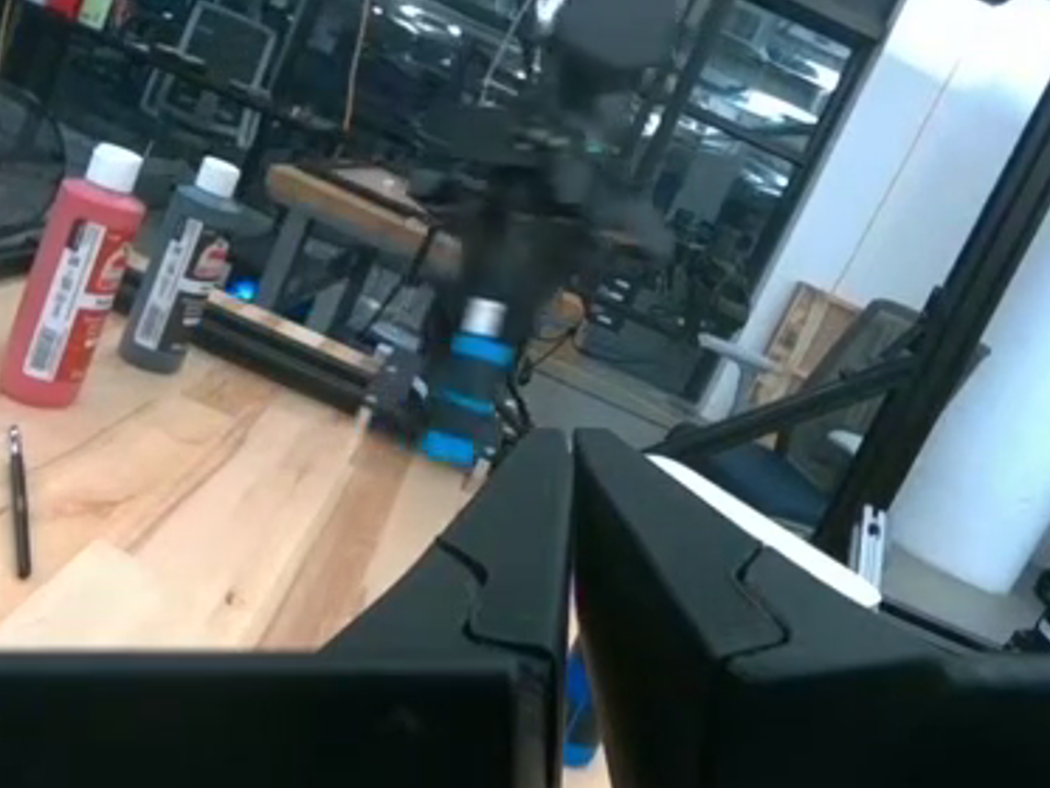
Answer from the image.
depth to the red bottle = 53.5 centimeters
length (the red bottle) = 16.7 centimeters
